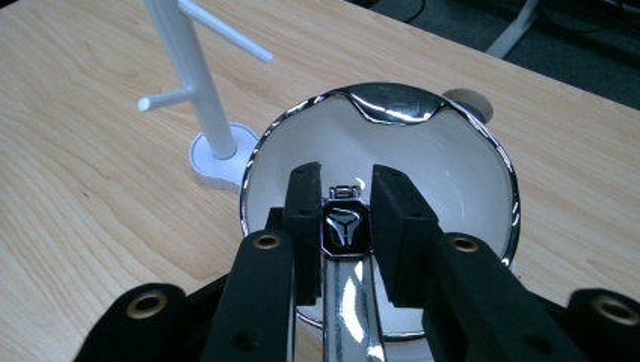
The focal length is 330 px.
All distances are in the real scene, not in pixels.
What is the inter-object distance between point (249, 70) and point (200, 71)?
153mm

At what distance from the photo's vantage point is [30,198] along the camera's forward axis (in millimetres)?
268

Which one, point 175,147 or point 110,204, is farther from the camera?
point 175,147

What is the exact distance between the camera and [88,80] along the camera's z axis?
341 millimetres

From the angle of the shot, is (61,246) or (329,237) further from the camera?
(61,246)

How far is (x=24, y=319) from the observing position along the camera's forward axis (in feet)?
0.71

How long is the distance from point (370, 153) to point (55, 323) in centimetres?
23.7

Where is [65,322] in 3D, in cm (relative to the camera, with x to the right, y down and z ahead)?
(-16.8, 9.4, 21.6)

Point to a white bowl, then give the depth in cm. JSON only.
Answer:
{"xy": [483, 162], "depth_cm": 16.2}

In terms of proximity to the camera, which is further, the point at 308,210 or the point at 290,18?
the point at 290,18

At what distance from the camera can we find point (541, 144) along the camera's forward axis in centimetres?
28.1

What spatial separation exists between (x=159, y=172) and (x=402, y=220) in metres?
0.25

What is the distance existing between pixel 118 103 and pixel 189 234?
17.2cm

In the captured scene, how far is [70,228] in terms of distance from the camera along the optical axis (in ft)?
0.83

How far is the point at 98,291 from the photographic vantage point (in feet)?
0.74

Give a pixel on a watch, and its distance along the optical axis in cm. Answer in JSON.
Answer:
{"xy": [344, 230], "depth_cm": 9.9}

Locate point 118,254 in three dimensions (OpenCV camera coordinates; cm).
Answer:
(-14.7, 5.4, 23.9)

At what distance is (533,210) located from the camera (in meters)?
0.25

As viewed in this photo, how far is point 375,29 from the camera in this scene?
373mm
